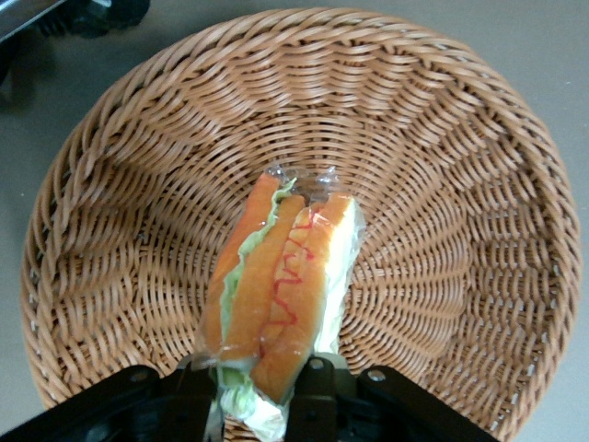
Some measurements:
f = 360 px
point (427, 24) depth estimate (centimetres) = 22.0
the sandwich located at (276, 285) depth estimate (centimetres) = 13.3
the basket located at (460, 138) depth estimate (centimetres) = 20.1
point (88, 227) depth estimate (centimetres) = 17.3
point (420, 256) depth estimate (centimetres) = 22.8
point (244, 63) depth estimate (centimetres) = 16.4
